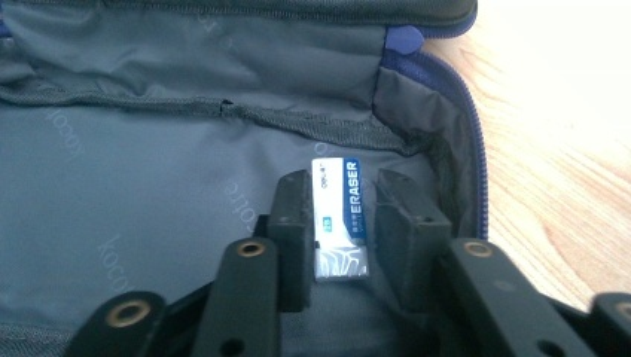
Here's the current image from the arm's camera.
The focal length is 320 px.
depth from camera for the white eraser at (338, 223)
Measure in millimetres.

90

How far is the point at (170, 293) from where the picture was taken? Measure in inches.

4.3

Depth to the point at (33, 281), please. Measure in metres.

0.112

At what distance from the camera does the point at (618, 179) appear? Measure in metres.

0.137

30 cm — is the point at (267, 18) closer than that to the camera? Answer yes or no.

yes

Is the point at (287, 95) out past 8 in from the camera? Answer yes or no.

no

